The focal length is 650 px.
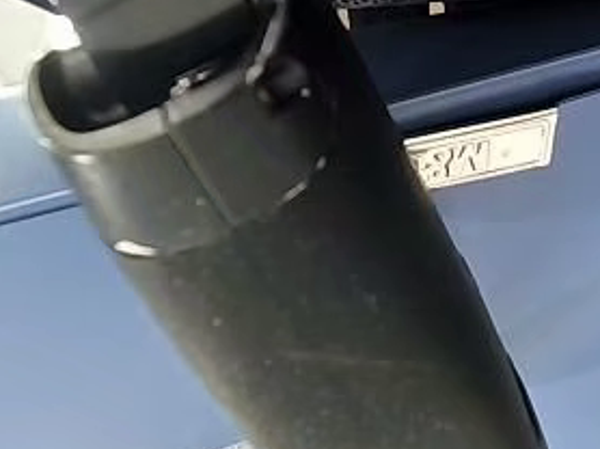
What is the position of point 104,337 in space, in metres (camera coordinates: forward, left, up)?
(0.115, 0.031, -0.018)

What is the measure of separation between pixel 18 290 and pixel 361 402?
60 mm

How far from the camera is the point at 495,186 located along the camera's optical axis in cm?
10.5

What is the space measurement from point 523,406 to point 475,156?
40 mm

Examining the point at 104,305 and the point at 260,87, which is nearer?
the point at 260,87

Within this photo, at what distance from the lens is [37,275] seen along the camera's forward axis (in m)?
0.107

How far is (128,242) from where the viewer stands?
0.066 metres

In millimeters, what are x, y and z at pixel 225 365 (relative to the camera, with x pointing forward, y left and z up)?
(73, 7, -15)

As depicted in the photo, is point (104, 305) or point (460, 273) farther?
point (104, 305)

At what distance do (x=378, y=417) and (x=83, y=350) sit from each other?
0.059 m

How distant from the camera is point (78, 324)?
113mm

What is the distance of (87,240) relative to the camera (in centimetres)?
10.4

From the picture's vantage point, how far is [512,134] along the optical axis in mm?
102

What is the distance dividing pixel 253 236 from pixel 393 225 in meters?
0.014

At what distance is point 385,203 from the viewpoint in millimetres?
67

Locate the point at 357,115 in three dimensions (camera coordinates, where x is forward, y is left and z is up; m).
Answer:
(0.064, -0.006, 0.011)

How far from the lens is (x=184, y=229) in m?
0.064

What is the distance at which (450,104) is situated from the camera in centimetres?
10.0

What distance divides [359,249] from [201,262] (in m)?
0.015
